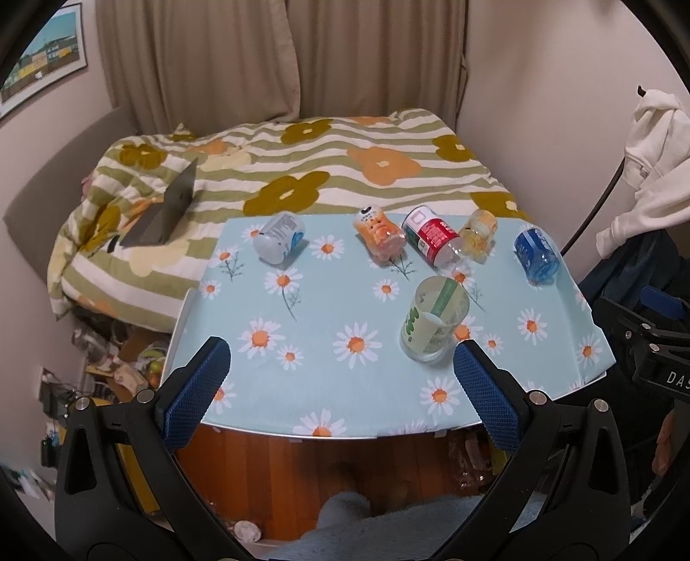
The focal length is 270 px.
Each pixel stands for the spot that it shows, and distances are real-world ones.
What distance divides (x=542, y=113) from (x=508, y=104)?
0.25m

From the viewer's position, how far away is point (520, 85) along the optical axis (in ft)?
2.49

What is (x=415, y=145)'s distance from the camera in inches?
43.99

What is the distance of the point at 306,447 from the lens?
0.83 metres

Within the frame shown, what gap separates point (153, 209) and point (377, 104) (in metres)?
1.39

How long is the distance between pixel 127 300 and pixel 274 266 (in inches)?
26.58

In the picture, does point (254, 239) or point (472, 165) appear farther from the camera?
point (472, 165)

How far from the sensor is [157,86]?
1.07 meters

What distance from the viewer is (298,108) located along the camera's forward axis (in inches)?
50.35

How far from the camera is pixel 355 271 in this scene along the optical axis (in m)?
0.43

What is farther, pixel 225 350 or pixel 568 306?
pixel 568 306

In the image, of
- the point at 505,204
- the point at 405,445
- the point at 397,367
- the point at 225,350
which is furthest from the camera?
the point at 405,445

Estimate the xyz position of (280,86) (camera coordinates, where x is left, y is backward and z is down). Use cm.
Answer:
(35.1, -121.2, -98.7)

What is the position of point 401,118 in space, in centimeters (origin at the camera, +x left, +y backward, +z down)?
(-33.3, -134.8, -84.3)

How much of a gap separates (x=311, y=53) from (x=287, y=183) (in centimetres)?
91.4

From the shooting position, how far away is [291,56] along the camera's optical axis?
3.424ft

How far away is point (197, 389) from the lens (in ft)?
0.25

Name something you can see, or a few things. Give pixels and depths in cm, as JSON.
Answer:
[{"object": "daisy-print table", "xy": [328, 388], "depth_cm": 30.7}]
